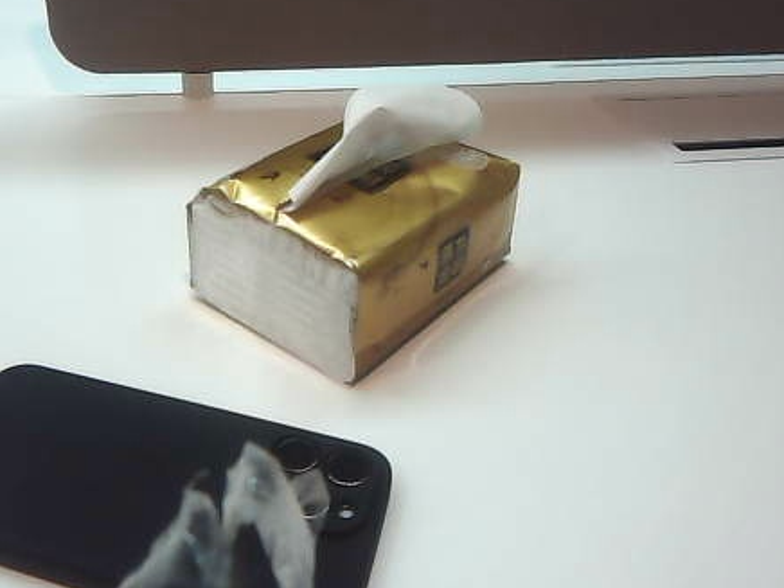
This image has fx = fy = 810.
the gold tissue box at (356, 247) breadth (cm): 13.8
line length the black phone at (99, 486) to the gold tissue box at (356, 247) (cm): 12.8
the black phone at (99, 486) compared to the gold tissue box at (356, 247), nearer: black phone
